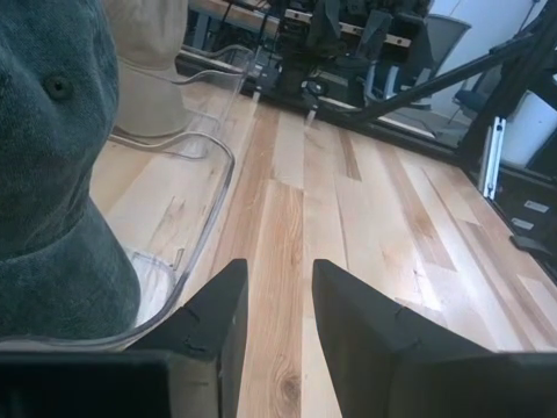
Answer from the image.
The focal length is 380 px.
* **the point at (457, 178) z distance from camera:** 70 cm
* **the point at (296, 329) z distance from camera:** 27 cm
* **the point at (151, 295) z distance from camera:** 25 cm
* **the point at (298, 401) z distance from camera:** 23 cm
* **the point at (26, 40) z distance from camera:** 12 cm
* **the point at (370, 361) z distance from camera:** 7 cm
